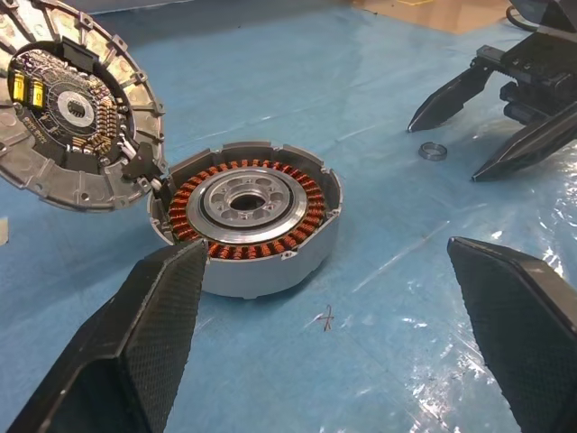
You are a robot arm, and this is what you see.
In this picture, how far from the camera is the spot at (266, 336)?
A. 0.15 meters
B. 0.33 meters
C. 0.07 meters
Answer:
A.
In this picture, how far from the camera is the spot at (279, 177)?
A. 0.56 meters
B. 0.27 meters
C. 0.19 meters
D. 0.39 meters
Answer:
C.
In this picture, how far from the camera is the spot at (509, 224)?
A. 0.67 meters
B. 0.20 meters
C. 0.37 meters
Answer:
B.
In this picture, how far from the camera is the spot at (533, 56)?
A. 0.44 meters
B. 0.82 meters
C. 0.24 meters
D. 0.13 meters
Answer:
C.
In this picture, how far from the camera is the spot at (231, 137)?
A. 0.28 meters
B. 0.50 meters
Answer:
A.
